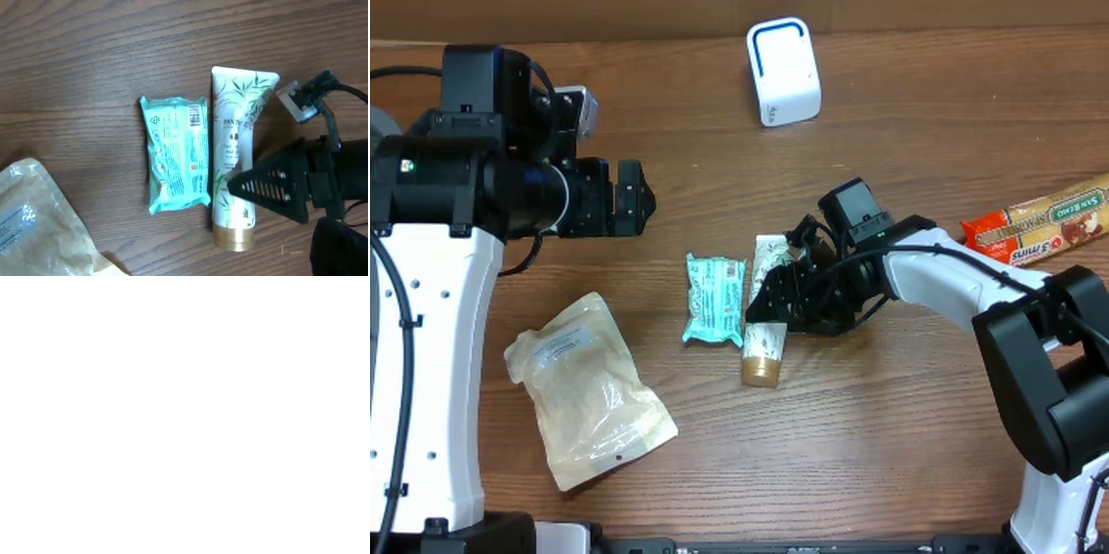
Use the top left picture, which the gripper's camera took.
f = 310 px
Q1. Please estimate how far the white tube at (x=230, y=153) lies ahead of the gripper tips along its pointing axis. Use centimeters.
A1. about 22.6 cm

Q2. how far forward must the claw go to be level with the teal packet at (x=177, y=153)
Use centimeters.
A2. about 23.0 cm

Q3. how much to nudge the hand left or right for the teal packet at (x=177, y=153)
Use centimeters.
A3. 3.8 cm to the right

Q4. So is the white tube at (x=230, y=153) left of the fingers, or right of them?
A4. right

